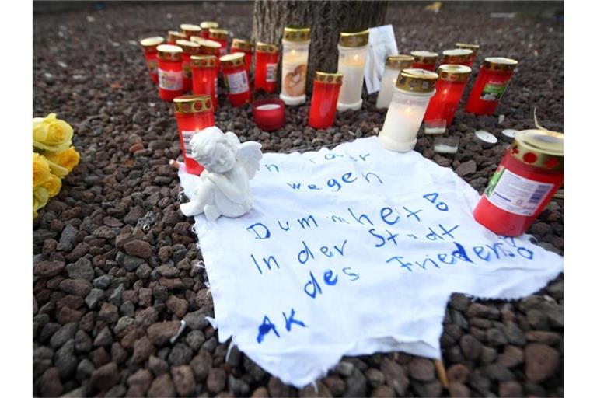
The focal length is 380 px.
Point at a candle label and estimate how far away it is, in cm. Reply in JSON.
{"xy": [516, 192], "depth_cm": 45.0}
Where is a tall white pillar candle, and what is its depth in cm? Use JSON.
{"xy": [352, 68], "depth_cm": 76.4}
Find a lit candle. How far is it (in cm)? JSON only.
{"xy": [407, 109], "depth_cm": 63.0}
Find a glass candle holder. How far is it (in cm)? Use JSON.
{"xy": [522, 183], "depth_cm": 44.1}
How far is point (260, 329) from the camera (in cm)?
40.9
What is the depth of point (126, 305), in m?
0.44
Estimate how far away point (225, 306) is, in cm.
42.7
